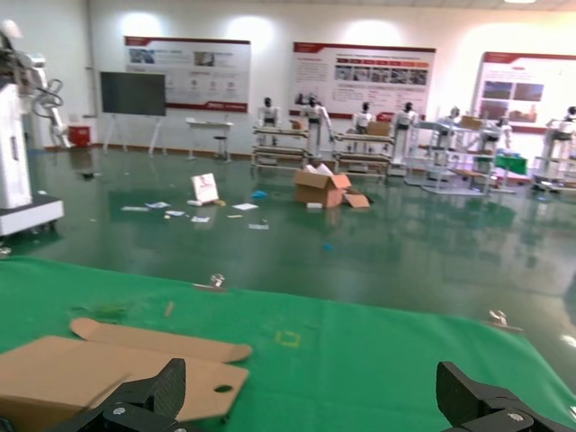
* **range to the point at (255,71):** 6.9 meters
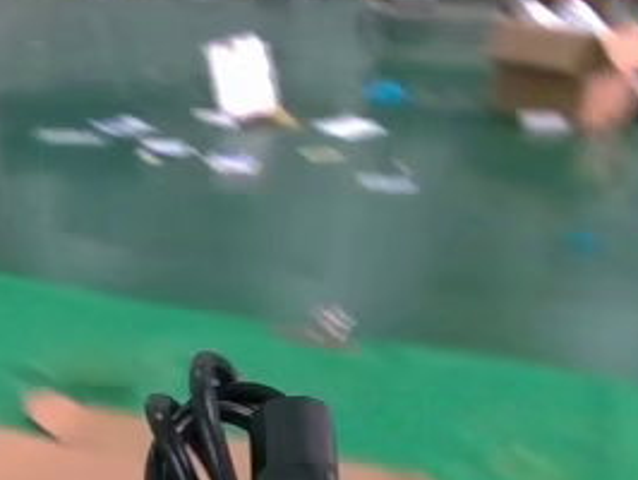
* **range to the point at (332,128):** 4.4 meters
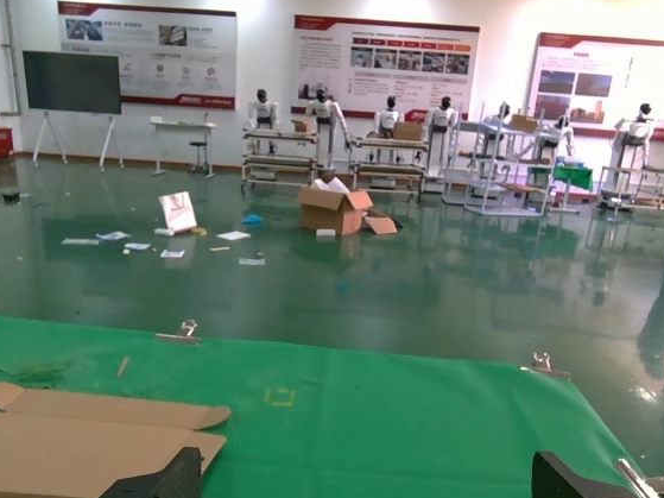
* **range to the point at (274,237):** 4.2 meters
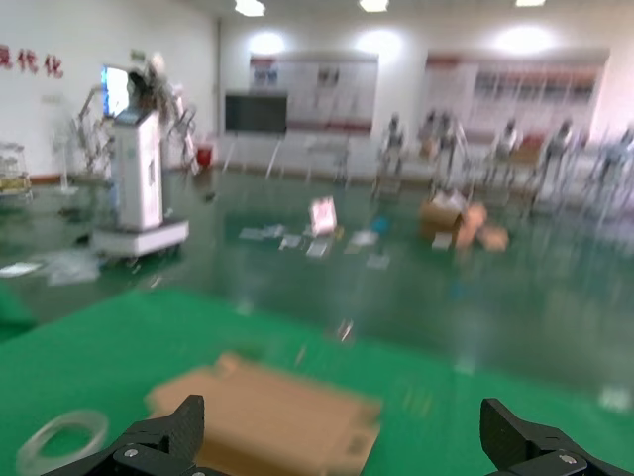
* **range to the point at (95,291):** 2.5 meters
